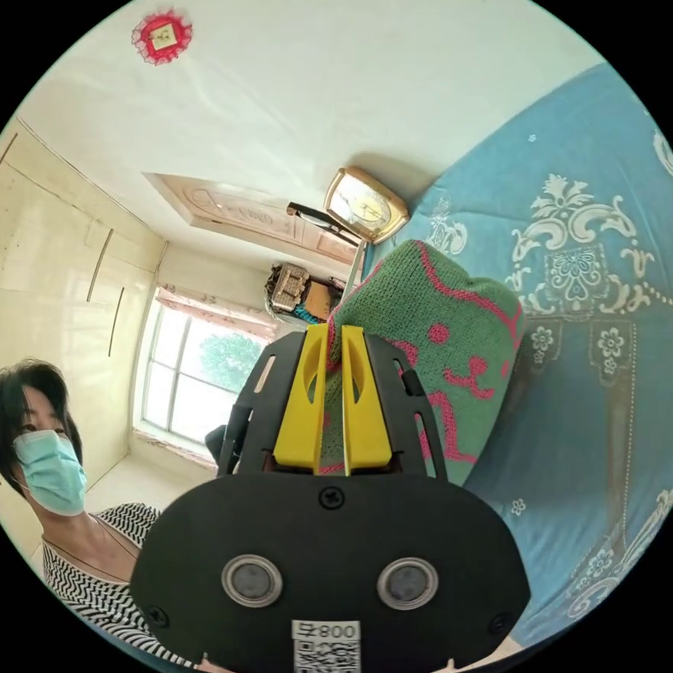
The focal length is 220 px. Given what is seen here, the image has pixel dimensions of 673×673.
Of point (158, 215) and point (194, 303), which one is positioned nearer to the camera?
point (158, 215)

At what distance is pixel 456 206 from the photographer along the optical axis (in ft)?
1.87

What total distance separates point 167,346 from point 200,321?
966 mm

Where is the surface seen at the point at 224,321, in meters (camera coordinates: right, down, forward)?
(-1.941, -0.246, 3.414)

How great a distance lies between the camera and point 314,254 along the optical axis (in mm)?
2479

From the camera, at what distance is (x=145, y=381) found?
3441 mm

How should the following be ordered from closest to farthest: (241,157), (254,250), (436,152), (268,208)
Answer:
(436,152), (241,157), (268,208), (254,250)

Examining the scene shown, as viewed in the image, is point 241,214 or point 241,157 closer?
point 241,157

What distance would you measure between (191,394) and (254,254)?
3044mm

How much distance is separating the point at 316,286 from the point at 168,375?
3.52 m

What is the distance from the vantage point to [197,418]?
145.66 inches

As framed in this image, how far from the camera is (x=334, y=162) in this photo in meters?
0.83

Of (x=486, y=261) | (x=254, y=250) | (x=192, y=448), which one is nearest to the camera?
(x=486, y=261)

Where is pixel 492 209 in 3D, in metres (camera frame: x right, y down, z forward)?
(0.409, -0.326, 0.413)

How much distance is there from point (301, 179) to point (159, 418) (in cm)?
521.4

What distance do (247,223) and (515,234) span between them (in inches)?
95.21

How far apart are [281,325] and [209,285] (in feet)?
4.88

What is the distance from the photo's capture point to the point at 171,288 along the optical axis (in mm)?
3136

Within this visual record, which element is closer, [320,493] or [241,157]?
[320,493]

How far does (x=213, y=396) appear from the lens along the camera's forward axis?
3734 millimetres

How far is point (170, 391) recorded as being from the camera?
11.729 ft

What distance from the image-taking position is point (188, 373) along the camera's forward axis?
11.859 ft

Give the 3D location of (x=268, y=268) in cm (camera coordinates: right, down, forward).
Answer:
(-110.1, -109.6, 324.5)
